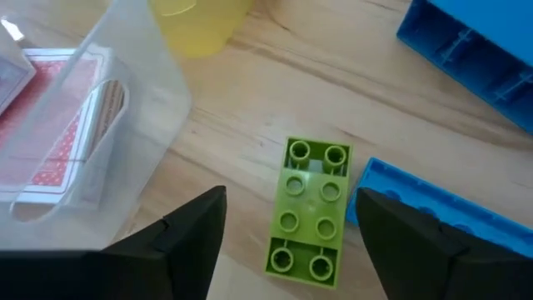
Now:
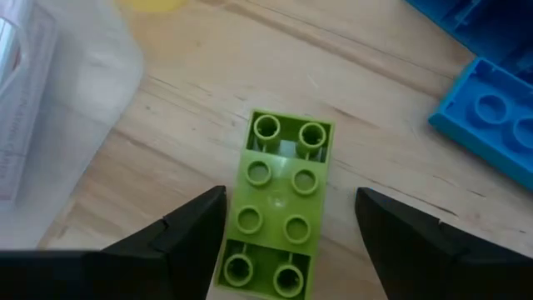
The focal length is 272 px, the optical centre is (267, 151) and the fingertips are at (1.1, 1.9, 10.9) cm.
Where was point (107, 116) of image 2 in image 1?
[164, 139]
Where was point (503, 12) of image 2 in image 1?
[481, 52]
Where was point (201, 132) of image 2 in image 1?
[236, 150]
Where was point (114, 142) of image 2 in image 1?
[169, 158]
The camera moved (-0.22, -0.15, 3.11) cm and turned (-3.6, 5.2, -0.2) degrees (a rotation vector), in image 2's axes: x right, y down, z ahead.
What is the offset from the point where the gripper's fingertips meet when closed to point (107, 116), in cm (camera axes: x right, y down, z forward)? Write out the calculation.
Match in image 1: (164, 139)
Lens distortion: small
Corrected for the turn = (164, 139) rotated by (3.6, -5.2, 0.2) degrees = (134, 121)
Shift in x = 134 - 107 = 27 px
Pixels from centre = 134 - 267 = -133 px
Depth = (focal length * move right - pixels from centre * move ahead) / shift = (272 * (-0.22) - (-133) * 3.11) / 27 = (-59.84 - (-413.63)) / 27 = 353.79 / 27 = 13.1 cm
Right of the camera = (x - centre x) * depth / focal length = (107 - 267) * 13.1 / 272 = -7.7 cm
Down from the camera = (y - centre y) * depth / focal length = (116 - 151) * 13.1 / 272 = -1.7 cm
Offset = (right, down, depth) - fingertips = (-7.7, -1.7, 13.1) - (1.1, 1.9, 10.9) = (-8.8, -3.6, 2.2) cm
Between the fingers? no
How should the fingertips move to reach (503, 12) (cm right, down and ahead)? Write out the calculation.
Match in image 1: (481, 52)
Lens distortion: small
Corrected for the turn = (481, 52) rotated by (3.6, -5.2, 0.2) degrees = (448, 40)
Shift in x = 448 - 503 = -55 px
Pixels from centre = 448 - 267 = 181 px
Depth = (focal length * move right - pixels from centre * move ahead) / shift = (272 * (-0.22) - 181 * 3.11) / (-55) = (-59.84 - 562.91) / (-55) = -622.75 / (-55) = 11.3 cm
Right of the camera = (x - centre x) * depth / focal length = (503 - 267) * 11.3 / 272 = 9.8 cm
Down from the camera = (y - centre y) * depth / focal length = (12 - 151) * 11.3 / 272 = -5.8 cm
Offset = (right, down, depth) - fingertips = (9.8, -5.8, 11.3) - (1.1, 1.9, 10.9) = (8.7, -7.7, 0.4) cm
Between the fingers? no
